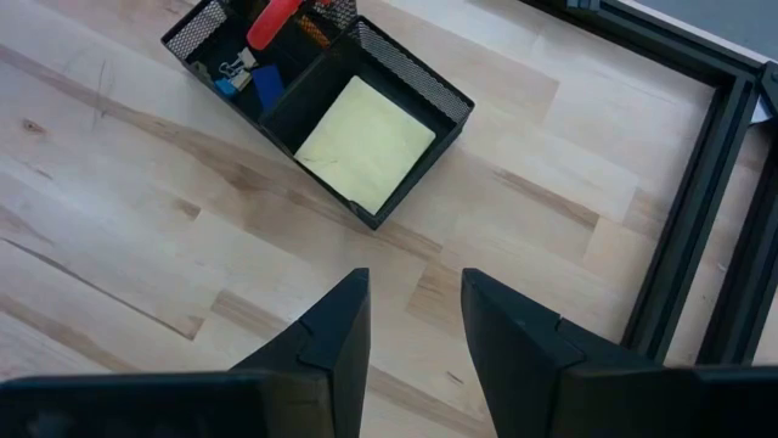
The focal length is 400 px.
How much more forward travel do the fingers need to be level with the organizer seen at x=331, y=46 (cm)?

approximately 20.3 cm

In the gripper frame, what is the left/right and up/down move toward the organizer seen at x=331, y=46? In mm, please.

left: 50 mm / up: 70 mm

